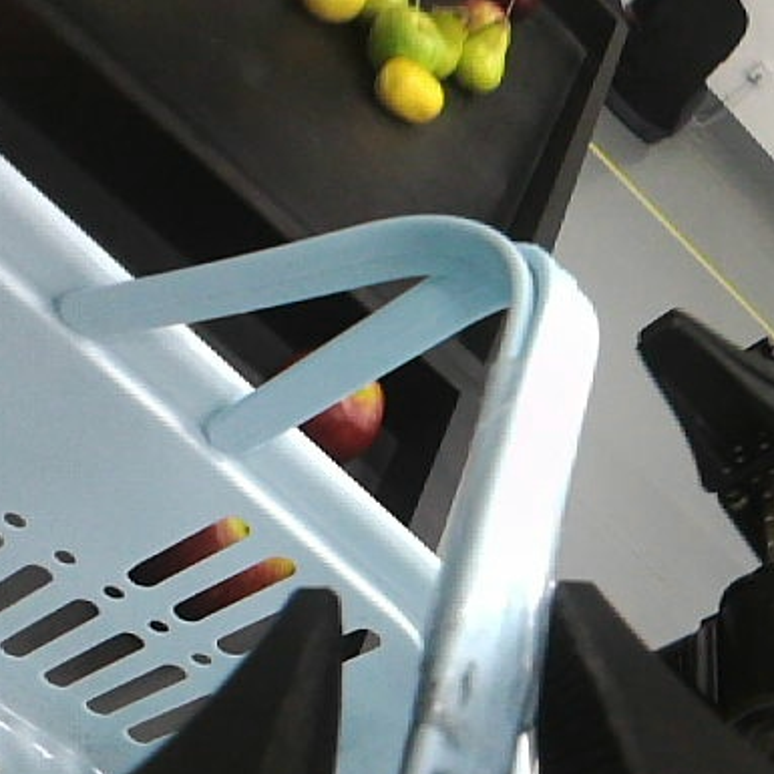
A curtain is raised over the photo from its bottom edge. Which of the lemon or the handle gets covered first?
Answer:
the handle
If they were exactly equal in size, which would fill less of the frame: the handle or the lemon?
Answer:
the lemon
If the image is revealed gradually from the bottom up, which of the handle or the lemon appears last?
Answer:
the lemon
